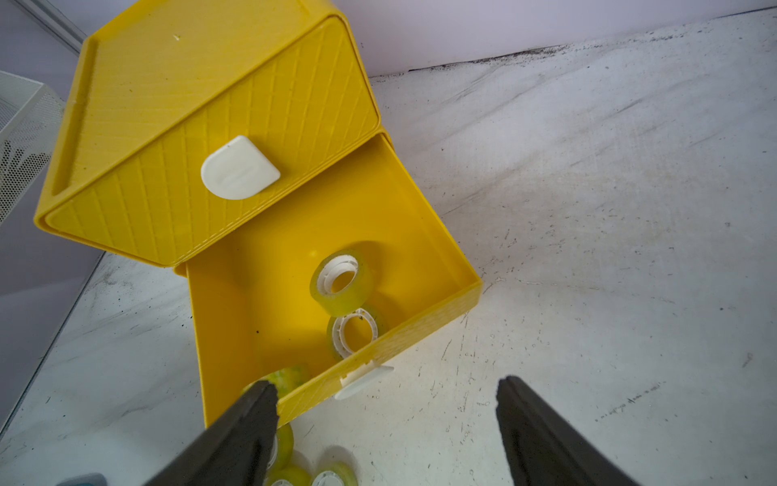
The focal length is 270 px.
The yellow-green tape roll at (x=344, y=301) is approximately two inches in width.
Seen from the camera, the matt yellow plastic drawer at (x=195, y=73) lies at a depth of six inches.
